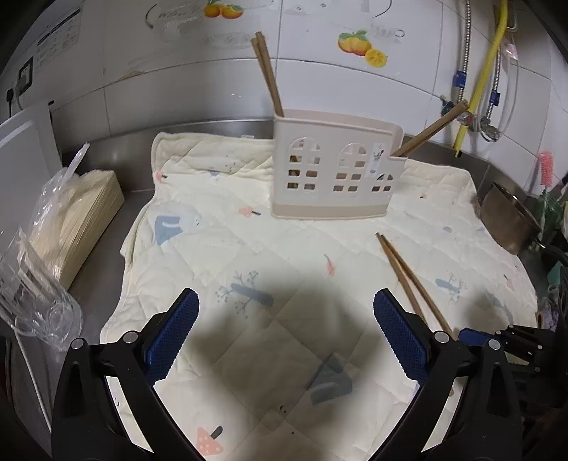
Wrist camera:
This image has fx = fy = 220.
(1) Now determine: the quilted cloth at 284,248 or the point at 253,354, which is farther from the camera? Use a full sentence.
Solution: In this photo, of the quilted cloth at 284,248 and the point at 253,354, the more distant one is the quilted cloth at 284,248.
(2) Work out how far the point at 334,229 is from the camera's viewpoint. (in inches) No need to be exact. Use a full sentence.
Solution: From where the picture was taken, the point at 334,229 is about 12 inches away.
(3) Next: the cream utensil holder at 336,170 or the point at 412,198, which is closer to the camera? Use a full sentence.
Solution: In this photo, of the cream utensil holder at 336,170 and the point at 412,198, the one closer to the camera is the cream utensil holder at 336,170.
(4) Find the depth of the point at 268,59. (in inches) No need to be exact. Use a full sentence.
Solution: The range from the camera to the point at 268,59 is 7 inches.
